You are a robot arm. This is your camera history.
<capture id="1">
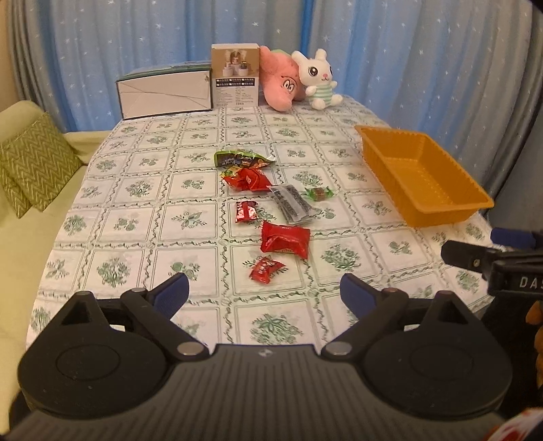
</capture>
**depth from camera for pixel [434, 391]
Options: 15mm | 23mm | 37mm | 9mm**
37mm

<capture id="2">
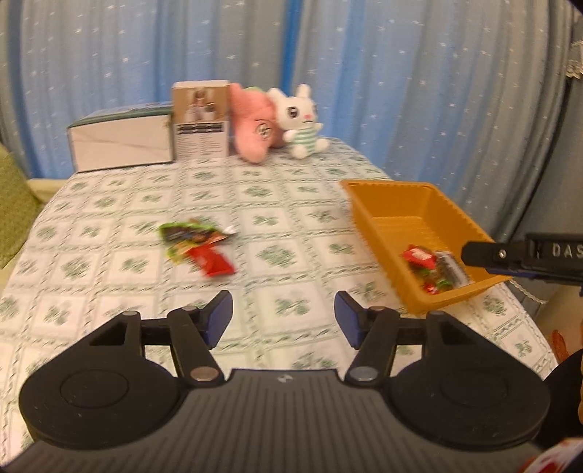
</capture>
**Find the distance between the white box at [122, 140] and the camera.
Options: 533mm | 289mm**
533mm

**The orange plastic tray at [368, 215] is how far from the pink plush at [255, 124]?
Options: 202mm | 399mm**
399mm

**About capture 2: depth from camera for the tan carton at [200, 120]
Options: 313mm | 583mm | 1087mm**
583mm

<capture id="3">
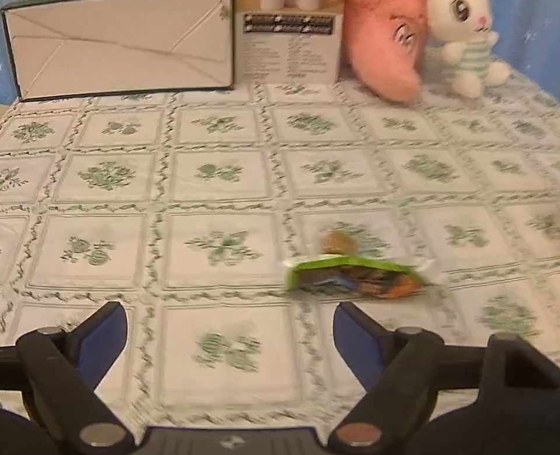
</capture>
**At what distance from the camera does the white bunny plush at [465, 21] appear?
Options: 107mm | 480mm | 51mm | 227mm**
480mm

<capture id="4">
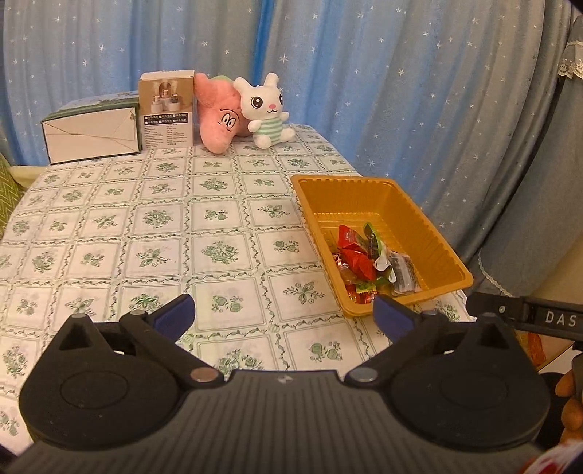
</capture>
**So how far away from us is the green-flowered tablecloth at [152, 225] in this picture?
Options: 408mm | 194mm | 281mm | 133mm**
408mm

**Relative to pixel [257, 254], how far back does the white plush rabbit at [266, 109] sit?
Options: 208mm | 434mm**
208mm

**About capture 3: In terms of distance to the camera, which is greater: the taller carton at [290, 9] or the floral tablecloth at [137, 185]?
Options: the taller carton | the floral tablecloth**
the taller carton

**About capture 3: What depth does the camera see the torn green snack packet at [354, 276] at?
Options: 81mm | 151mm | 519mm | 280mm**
280mm

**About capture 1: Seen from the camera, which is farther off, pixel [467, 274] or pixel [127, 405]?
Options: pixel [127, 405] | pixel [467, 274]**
pixel [467, 274]

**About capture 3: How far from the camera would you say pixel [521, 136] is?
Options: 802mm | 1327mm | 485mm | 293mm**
485mm

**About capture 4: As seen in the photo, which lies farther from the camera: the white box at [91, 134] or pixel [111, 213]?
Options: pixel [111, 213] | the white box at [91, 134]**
the white box at [91, 134]

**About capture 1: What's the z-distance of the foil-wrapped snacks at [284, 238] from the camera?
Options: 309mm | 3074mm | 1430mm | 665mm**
309mm

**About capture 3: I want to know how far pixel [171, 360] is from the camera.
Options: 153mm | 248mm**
248mm

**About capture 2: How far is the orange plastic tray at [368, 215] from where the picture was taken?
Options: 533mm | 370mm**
370mm

